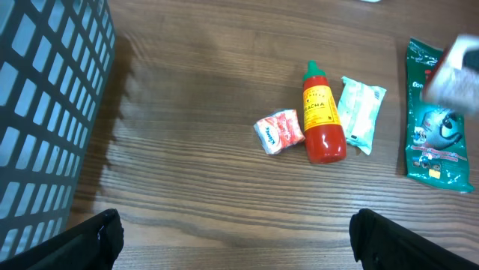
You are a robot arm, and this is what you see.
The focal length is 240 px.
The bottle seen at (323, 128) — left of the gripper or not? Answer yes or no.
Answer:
No.
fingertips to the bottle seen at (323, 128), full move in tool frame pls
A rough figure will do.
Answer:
The gripper should go 13 cm right, 8 cm down and 26 cm forward.
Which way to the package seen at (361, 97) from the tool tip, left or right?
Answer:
That's right.
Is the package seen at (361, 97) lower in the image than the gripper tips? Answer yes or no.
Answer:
No.
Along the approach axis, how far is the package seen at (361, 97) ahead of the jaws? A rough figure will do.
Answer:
About 33 cm.
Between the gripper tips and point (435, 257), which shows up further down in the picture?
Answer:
Point (435, 257) is further down in the picture.
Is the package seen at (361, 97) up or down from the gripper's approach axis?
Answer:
Go down.
